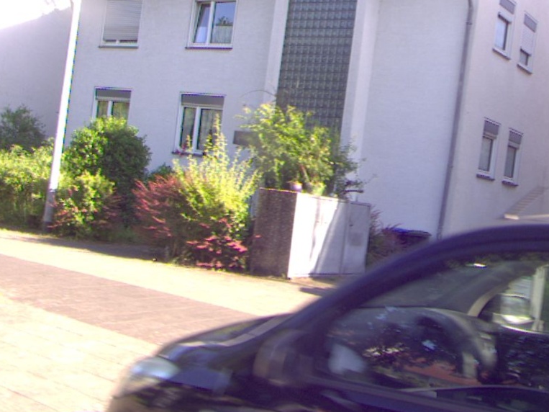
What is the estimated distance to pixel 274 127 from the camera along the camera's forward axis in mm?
12466

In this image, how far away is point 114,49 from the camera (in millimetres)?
22194

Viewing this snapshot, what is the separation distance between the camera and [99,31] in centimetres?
2271

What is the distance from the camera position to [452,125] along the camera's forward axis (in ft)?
48.5

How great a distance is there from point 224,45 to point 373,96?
16.6 ft

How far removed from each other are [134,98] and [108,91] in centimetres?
119

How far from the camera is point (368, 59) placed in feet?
53.0

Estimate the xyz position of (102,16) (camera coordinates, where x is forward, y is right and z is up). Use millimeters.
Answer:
(22674, -4956, 5416)

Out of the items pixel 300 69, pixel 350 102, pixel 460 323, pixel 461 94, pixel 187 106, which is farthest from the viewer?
pixel 187 106

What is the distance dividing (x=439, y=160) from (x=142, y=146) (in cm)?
678

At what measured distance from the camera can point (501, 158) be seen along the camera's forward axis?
53.9ft

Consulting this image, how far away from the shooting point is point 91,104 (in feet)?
74.6

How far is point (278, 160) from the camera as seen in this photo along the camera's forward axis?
41.8ft

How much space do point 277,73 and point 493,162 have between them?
5598 millimetres

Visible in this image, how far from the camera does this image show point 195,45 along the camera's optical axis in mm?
20119

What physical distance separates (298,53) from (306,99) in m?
4.11

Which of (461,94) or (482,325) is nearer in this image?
(482,325)

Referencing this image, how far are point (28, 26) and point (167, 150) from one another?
11661 mm

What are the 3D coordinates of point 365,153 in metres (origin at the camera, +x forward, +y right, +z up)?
(16.22, 2.13, 1.16)

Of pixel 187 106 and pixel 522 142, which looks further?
pixel 187 106

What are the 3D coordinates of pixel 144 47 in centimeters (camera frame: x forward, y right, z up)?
(2134, -353, 431)

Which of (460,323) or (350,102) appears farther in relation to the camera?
(350,102)

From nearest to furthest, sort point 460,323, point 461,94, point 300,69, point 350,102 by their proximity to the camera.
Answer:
point 460,323
point 461,94
point 350,102
point 300,69
